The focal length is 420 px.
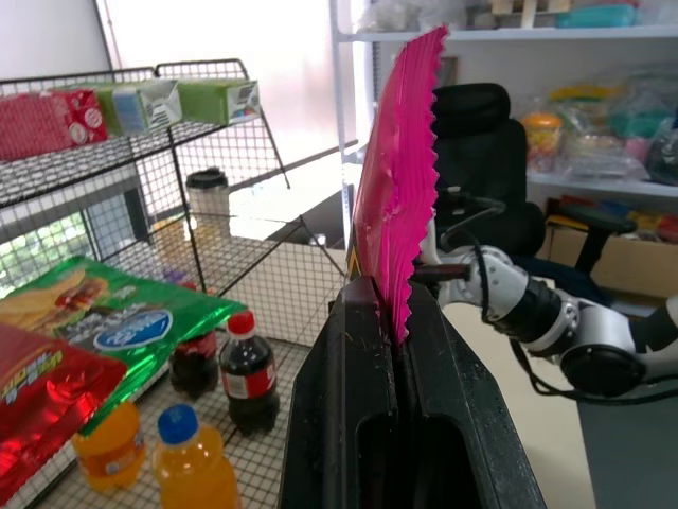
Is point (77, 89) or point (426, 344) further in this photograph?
point (77, 89)

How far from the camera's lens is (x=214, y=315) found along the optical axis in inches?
12.82

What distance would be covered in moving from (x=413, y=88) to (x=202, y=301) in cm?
30.0

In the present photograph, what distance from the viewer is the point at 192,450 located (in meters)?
0.33

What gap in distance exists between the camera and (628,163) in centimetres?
132.3

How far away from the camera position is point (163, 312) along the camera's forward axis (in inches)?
12.62

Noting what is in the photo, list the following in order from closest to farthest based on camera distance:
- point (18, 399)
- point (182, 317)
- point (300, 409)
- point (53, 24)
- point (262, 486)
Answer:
point (300, 409) < point (18, 399) < point (182, 317) < point (262, 486) < point (53, 24)

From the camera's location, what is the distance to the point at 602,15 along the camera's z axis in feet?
3.92

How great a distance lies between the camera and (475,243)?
1.225 ft

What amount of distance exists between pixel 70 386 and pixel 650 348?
1.405 ft

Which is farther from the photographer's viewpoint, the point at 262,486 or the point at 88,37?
the point at 88,37

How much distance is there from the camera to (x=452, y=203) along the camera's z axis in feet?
0.99

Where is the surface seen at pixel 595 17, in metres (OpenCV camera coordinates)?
(0.751, -0.704, 1.207)

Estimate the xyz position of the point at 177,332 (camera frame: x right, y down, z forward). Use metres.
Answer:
(-0.118, 0.055, 0.303)

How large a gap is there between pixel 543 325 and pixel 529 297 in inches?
1.13

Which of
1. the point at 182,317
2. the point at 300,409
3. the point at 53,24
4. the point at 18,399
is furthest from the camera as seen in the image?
the point at 53,24

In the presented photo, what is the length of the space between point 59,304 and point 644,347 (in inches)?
19.55

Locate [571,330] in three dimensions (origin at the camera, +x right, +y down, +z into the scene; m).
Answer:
(0.203, 0.064, 0.364)

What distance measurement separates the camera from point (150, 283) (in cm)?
38.1

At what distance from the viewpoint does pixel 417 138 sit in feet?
0.25

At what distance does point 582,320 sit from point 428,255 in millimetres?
174

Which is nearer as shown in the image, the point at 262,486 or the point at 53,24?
the point at 262,486

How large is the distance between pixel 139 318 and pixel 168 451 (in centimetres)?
10.6
